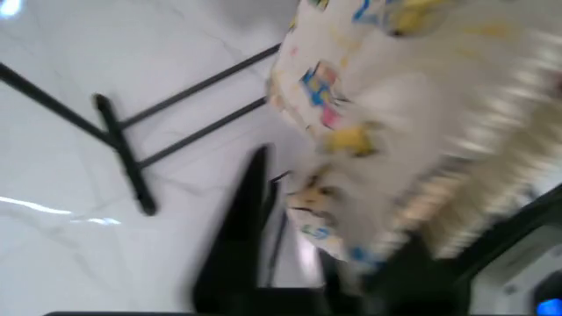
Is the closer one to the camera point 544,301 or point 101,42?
point 544,301

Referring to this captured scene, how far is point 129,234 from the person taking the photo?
0.721 m

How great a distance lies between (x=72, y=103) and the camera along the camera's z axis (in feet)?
2.773

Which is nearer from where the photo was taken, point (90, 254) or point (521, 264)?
point (521, 264)

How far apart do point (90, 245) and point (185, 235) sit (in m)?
0.239

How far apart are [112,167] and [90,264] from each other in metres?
0.251

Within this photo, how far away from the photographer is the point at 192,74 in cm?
88.6

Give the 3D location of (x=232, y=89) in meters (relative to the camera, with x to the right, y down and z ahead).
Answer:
(-0.141, -0.214, 0.868)

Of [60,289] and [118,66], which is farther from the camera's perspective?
[118,66]

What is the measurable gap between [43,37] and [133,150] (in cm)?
53.0

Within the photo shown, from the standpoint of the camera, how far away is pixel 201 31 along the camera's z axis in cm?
93.8

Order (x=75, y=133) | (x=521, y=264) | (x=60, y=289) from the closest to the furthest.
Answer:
1. (x=521, y=264)
2. (x=60, y=289)
3. (x=75, y=133)

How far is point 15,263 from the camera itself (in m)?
0.695

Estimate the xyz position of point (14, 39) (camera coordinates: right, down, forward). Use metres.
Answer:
(-0.848, -0.384, 0.909)

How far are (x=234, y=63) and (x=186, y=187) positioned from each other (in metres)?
0.417

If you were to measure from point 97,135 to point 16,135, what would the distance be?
0.342 m

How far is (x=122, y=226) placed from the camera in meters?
0.727

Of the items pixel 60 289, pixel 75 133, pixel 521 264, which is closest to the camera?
pixel 521 264

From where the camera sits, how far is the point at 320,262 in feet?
1.579

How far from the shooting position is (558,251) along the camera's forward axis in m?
0.250

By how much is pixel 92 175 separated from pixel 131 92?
269 millimetres

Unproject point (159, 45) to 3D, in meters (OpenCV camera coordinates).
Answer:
(-0.387, -0.371, 0.919)

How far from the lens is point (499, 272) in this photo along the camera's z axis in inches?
9.62
